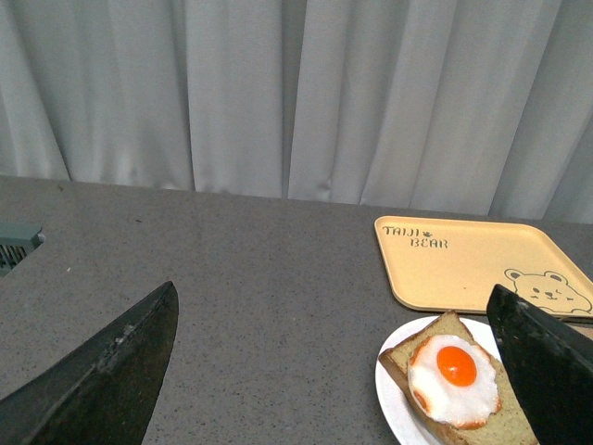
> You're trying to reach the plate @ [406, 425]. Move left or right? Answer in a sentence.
Measured against the claw, the plate @ [406, 425] lies right.
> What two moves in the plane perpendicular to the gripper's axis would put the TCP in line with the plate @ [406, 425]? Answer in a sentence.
To line the gripper up with the plate @ [406, 425] in its own frame, it should move 9.2 cm to the right and 26.4 cm down.
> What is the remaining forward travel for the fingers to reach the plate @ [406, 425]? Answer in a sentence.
The forward distance from the fingertips along the tool axis to the plate @ [406, 425] is 12.5 cm.
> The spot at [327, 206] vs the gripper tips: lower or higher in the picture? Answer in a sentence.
In the picture, the spot at [327, 206] appears higher than the gripper tips.
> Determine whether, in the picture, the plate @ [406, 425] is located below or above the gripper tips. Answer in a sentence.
The plate @ [406, 425] appears below the gripper tips in the picture.
